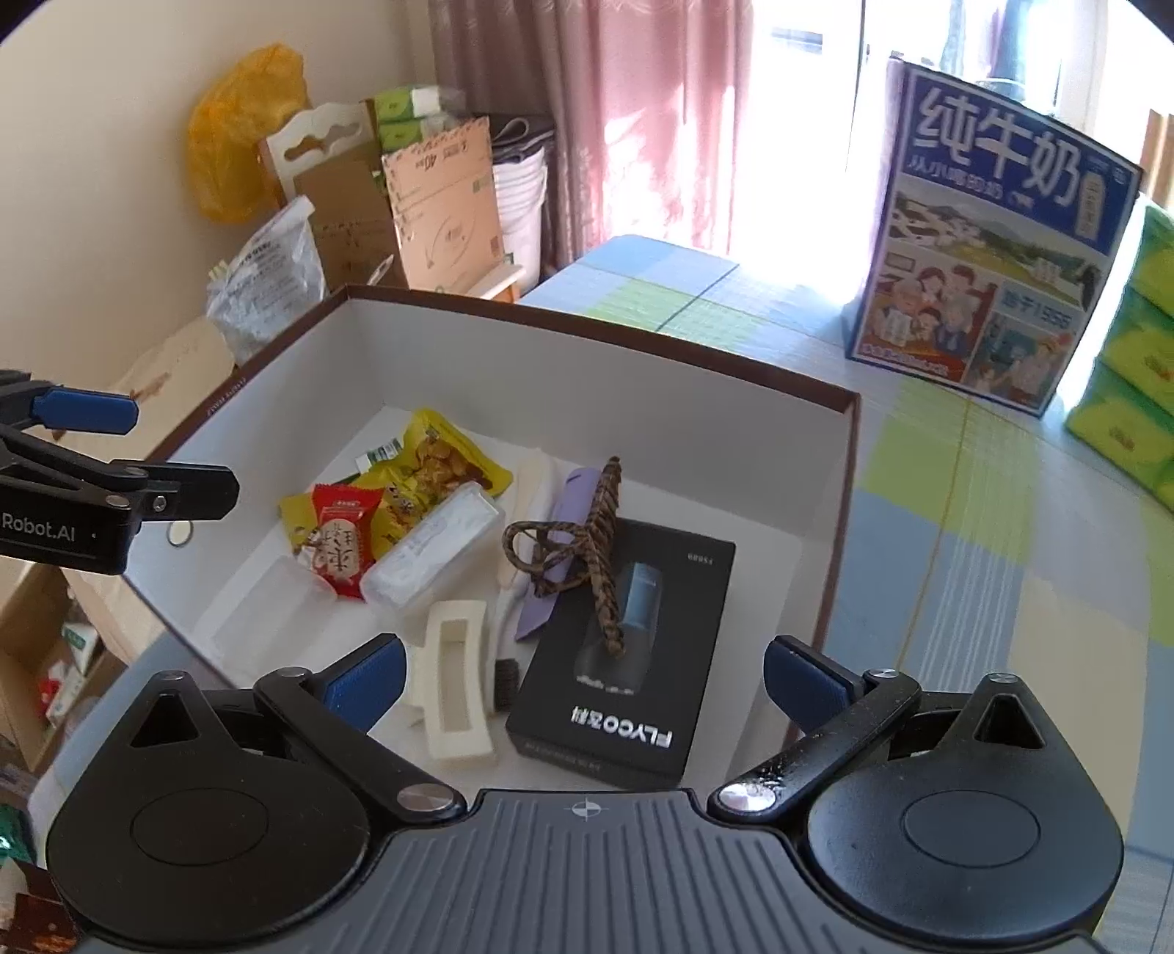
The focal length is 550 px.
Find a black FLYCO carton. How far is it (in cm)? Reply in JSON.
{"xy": [605, 717], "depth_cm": 21.9}
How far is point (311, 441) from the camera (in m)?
0.356
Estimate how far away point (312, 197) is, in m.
0.892
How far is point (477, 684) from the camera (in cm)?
24.7
